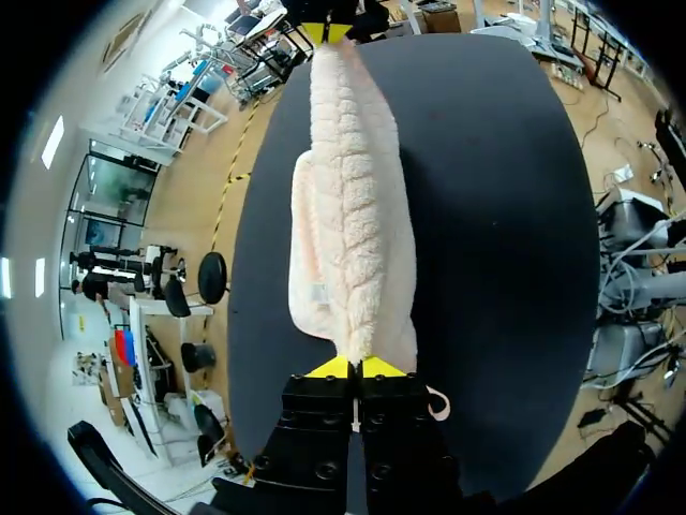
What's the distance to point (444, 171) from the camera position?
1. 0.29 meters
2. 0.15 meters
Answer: 1
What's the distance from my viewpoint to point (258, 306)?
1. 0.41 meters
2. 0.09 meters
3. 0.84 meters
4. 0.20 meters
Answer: 1
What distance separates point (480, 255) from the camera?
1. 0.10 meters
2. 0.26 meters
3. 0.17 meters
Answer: 2
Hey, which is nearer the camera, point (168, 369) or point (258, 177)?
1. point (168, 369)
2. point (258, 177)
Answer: 2
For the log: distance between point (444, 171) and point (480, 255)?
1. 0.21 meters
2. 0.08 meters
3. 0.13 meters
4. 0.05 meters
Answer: 3
